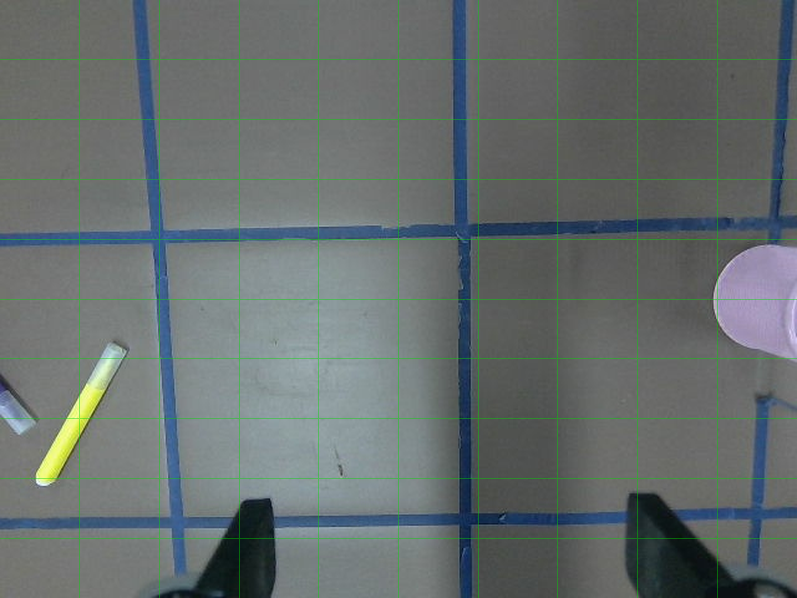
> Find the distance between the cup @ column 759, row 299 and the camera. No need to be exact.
0.39 meters
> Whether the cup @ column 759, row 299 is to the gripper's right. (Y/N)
Y
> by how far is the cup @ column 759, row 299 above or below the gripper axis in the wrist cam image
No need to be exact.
Up: 0.03 meters
